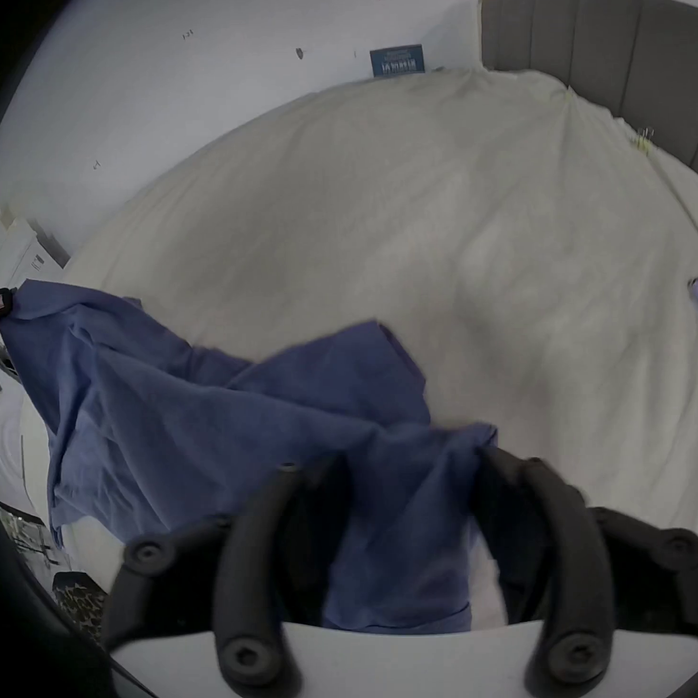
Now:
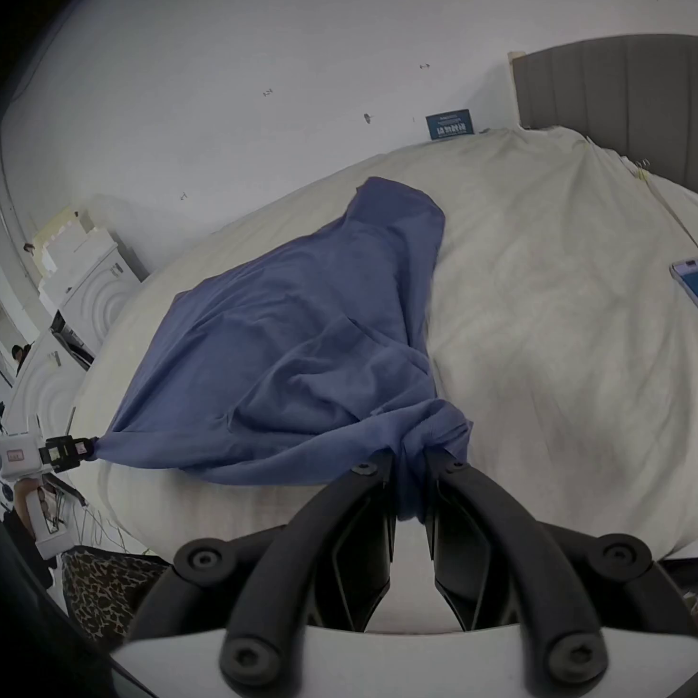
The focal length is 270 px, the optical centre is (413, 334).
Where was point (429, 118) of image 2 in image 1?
[373, 53]
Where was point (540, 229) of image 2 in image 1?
[524, 206]
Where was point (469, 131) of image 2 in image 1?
[420, 69]
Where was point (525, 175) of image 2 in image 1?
[494, 122]
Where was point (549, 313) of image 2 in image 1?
[545, 364]
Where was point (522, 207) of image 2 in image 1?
[495, 167]
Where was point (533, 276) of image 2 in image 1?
[519, 292]
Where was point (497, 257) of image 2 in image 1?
[461, 252]
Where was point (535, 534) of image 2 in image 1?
on the gripper
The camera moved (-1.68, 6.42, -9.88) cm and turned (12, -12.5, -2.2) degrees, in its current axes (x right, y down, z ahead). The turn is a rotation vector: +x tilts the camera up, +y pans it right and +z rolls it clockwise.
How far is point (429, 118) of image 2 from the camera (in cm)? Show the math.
Same point in image 1: (373, 53)
Lens distortion: too large to triangulate
Depth by eye ~ 85.5 cm
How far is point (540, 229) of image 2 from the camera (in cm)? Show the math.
Same point in image 1: (524, 206)
Lens distortion: too large to triangulate
Depth by eye ~ 28.0 cm
